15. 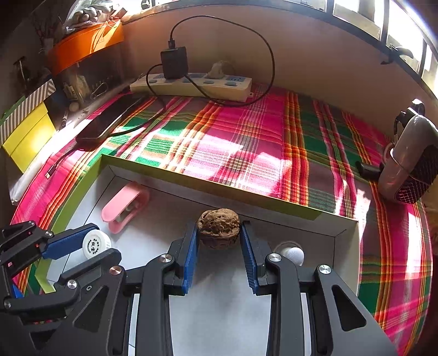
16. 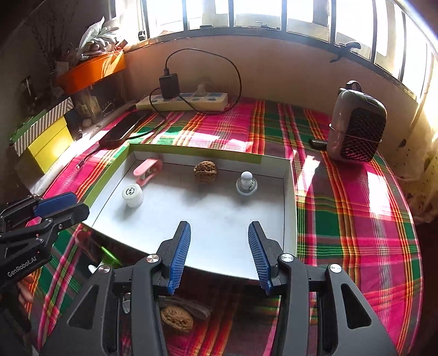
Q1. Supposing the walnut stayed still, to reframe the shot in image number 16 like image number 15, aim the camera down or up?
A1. up

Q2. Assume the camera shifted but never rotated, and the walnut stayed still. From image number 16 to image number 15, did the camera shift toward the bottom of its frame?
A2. no

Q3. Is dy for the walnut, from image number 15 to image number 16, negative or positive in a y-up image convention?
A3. positive

